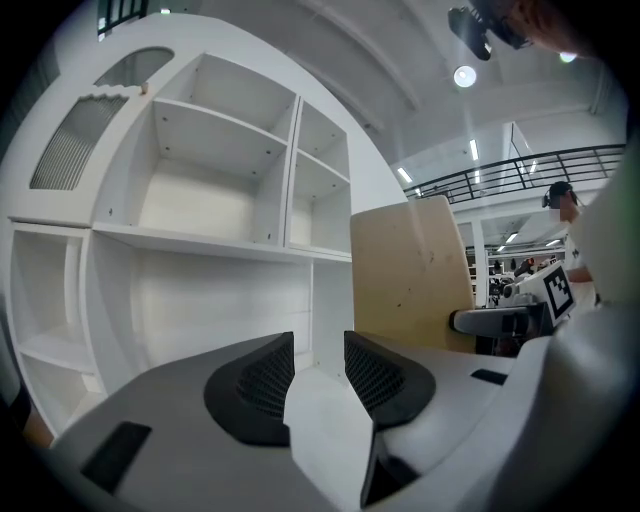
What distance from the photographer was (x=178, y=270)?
15.50 inches

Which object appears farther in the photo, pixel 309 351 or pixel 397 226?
pixel 309 351

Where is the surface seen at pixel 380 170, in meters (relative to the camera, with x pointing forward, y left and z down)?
(1.385, -0.635, -0.903)

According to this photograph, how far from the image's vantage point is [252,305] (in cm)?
54.7

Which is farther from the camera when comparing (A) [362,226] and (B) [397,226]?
(A) [362,226]

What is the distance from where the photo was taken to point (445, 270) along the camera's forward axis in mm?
162

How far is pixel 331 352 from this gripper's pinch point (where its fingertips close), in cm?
60.7

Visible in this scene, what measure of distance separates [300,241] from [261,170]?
343 millimetres

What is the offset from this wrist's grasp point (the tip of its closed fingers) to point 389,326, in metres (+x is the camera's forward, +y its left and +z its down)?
(0.067, -0.083, 0.038)

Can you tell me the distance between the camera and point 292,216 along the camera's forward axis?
672mm

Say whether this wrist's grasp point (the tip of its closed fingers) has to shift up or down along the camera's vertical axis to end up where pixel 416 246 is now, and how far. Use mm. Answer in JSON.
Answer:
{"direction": "up", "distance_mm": 68}

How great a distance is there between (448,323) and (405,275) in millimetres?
82

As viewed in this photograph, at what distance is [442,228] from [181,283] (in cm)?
68.2

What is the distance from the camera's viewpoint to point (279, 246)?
1.175 feet

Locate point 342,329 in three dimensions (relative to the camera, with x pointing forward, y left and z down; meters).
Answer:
(0.563, -0.091, 0.289)

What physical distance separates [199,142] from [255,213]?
0.307 meters

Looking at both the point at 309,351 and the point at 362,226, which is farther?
the point at 309,351

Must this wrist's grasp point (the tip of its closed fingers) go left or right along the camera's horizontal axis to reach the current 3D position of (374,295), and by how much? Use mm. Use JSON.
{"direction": "right", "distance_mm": 68}

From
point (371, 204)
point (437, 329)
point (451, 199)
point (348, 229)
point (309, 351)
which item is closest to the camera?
point (437, 329)

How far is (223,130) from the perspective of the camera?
0.983ft

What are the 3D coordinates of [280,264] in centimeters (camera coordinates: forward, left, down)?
(64.3, 17.0, 3.3)

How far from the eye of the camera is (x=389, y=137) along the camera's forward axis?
3920 millimetres

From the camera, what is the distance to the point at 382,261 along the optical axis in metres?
0.205

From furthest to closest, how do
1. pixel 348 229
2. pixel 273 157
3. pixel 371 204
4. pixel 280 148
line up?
pixel 371 204
pixel 348 229
pixel 273 157
pixel 280 148

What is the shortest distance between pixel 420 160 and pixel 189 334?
6.672m

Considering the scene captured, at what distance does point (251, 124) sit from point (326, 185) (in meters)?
0.478

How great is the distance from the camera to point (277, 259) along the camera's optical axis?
1.751ft
